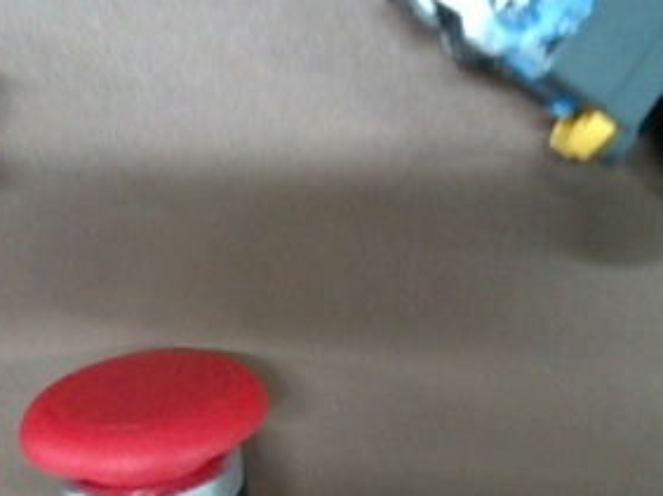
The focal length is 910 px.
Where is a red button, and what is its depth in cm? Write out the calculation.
Location: (139, 419)
Opposite edges: (21, 446), (265, 397)
Apparent size = √((265 − 21)² + (446 − 397)²) = 249 px
Actual size ≈ 3.9 cm
Distance = focal length × actual size / apparent size = 910 × 3.9 / 249 = 14.3 cm
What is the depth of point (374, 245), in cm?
15.6
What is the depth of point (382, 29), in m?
0.149
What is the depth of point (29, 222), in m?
0.157
